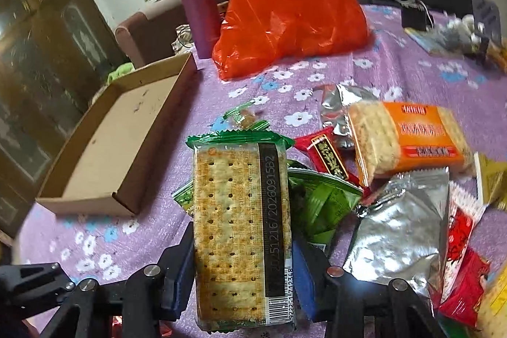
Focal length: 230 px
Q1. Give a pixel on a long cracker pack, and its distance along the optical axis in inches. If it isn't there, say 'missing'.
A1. 237,202, 4 in

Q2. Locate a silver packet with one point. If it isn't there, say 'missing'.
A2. 399,231

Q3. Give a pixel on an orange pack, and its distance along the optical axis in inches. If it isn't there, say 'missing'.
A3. 410,140, 5 in

